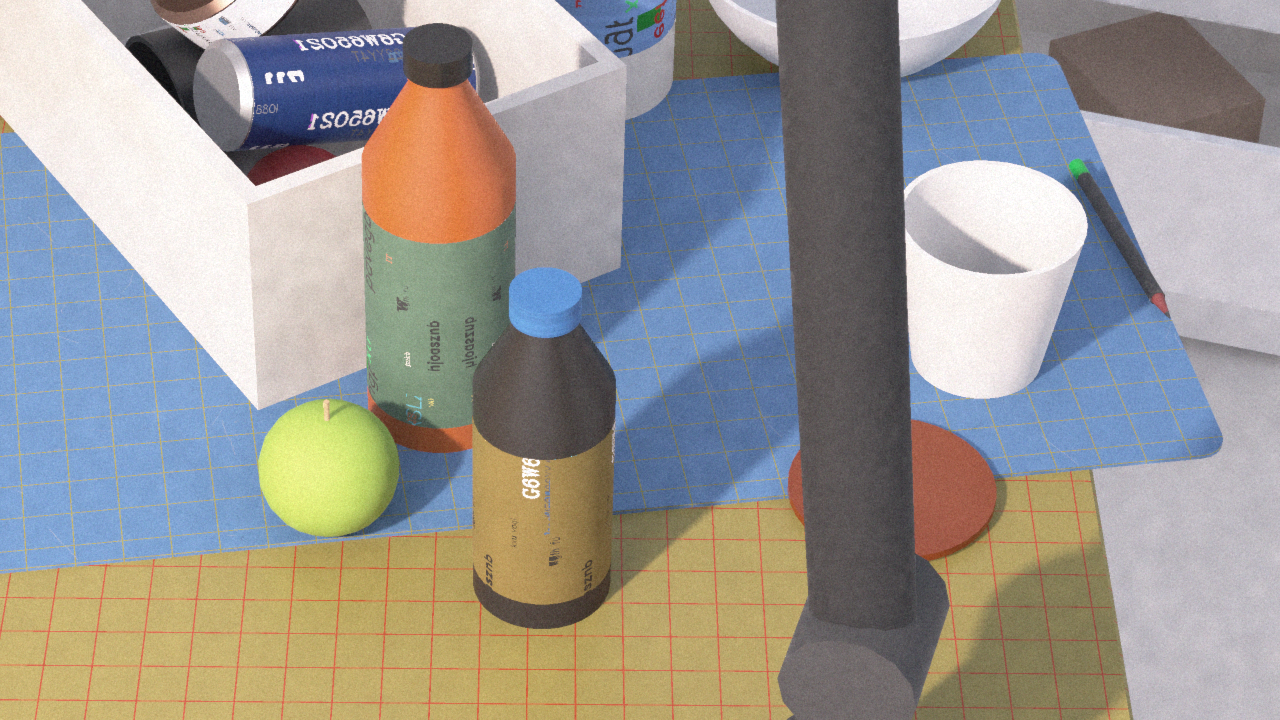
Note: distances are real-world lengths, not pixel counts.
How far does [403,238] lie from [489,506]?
0.417 feet

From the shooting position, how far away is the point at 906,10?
6.329 ft

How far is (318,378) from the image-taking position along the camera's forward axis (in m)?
1.688

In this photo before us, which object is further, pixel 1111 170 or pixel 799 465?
pixel 1111 170

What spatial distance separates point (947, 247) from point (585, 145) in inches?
7.00

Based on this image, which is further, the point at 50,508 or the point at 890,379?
the point at 50,508

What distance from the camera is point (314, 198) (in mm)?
1621

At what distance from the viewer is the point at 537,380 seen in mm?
1498

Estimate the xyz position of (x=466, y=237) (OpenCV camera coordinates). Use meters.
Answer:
(-0.075, -0.053, 1.581)

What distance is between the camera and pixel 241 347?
1.667 m

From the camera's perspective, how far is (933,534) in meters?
1.620

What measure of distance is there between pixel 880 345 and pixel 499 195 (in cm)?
31.0

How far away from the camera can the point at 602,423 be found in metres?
1.517

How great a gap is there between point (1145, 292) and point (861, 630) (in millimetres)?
414

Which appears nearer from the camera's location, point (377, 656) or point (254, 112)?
point (377, 656)

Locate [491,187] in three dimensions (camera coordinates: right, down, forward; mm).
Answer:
(-64, -75, 1574)

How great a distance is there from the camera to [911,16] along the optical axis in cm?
192.5
